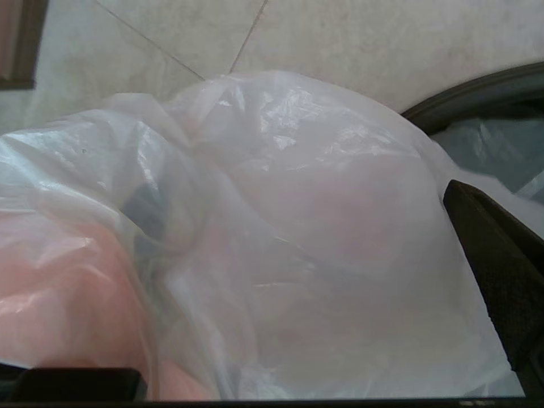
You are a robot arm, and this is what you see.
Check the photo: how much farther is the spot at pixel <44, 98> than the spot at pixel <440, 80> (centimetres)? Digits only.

23

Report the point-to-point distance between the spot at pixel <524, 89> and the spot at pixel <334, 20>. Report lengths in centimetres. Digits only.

30

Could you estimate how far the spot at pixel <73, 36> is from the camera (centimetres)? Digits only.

56

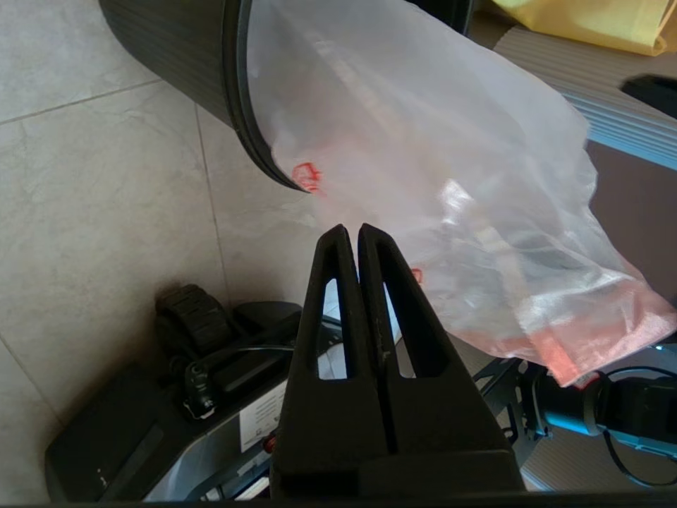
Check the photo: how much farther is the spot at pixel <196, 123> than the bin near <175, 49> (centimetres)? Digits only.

23

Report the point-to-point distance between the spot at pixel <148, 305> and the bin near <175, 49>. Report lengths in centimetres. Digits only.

42

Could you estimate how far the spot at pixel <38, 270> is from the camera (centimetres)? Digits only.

52

